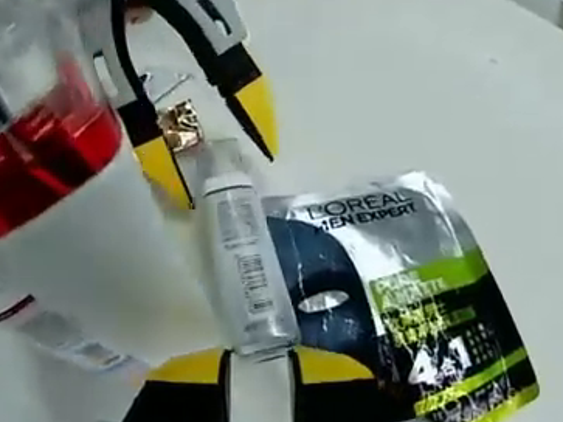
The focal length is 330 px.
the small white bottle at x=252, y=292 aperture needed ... 3 centimeters.
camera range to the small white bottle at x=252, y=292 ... 13 centimeters.
